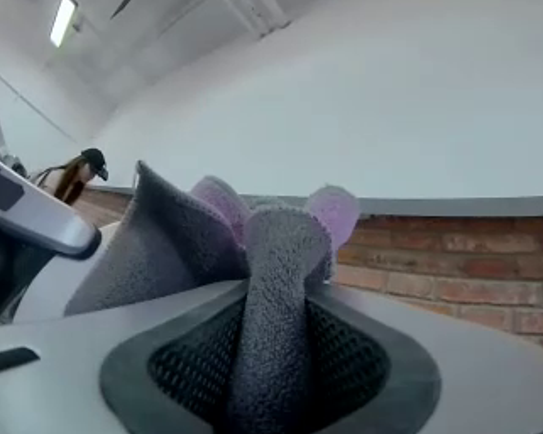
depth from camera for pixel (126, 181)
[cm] around 167.8 centimetres
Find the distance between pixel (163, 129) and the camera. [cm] around 174.1 centimetres
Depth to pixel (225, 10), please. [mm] around 1782 millimetres
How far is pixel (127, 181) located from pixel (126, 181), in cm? around 3.5 centimetres
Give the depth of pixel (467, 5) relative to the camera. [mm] around 640 millimetres
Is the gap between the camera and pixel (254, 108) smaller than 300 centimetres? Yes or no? yes
